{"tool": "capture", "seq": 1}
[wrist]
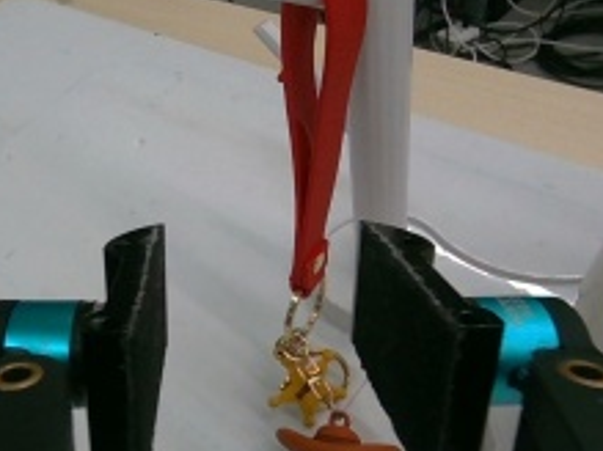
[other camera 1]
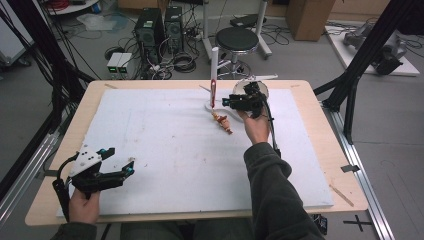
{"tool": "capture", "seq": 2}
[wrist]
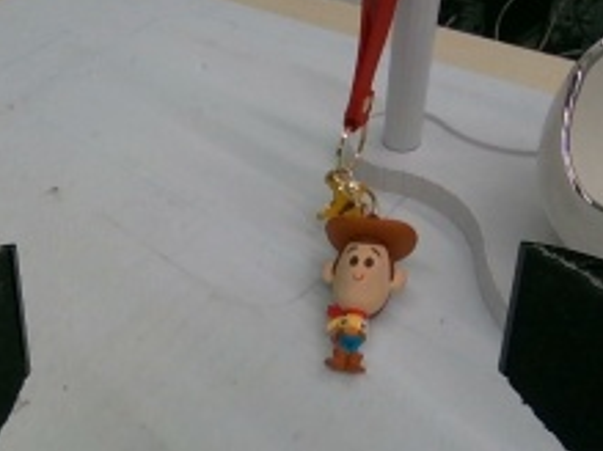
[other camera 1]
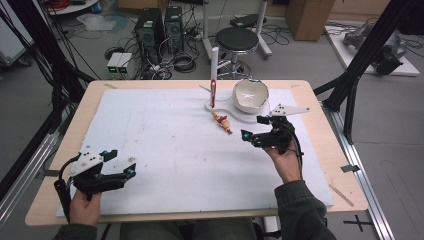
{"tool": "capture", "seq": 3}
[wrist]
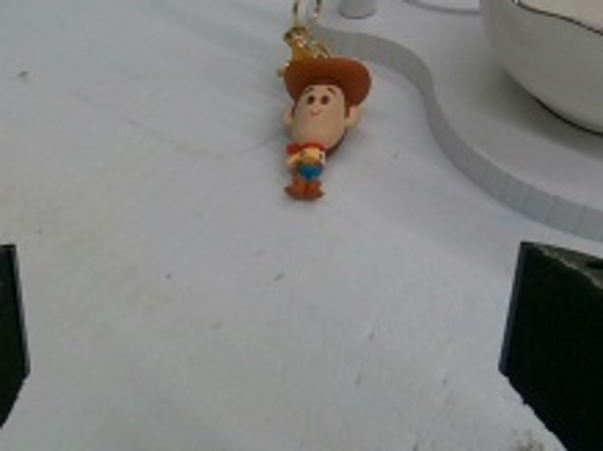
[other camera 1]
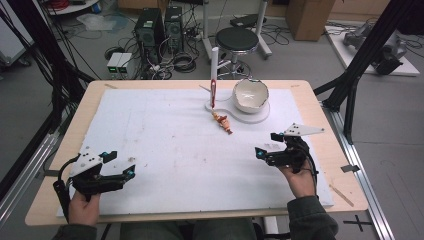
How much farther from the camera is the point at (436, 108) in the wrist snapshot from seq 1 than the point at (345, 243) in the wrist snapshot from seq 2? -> 8.4 centimeters
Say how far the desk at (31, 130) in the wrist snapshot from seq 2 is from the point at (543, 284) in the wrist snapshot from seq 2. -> 37.0 centimeters
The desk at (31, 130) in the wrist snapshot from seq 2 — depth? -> 38.6 centimeters
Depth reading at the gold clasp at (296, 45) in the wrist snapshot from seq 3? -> 30.6 centimeters
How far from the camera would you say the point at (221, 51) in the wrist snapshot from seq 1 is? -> 41.4 centimeters
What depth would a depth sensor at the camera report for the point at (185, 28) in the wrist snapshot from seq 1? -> 44.7 centimeters
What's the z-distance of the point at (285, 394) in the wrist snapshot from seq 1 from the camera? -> 21.7 centimeters
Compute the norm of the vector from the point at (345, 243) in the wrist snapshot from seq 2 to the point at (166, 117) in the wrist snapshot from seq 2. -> 17.6 centimeters
